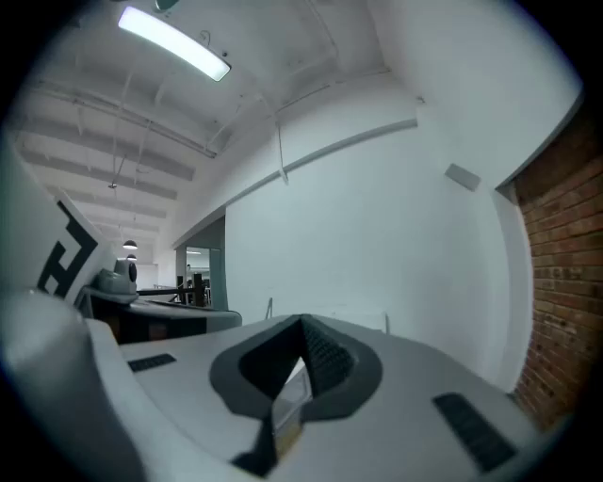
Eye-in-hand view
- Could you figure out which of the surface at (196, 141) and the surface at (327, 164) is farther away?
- The surface at (196, 141)
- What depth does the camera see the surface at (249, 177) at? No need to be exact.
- 154 centimetres
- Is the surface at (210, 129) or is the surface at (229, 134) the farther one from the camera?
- The surface at (229, 134)
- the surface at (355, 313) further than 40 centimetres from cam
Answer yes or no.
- Yes
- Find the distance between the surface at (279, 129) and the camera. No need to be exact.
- 141 centimetres
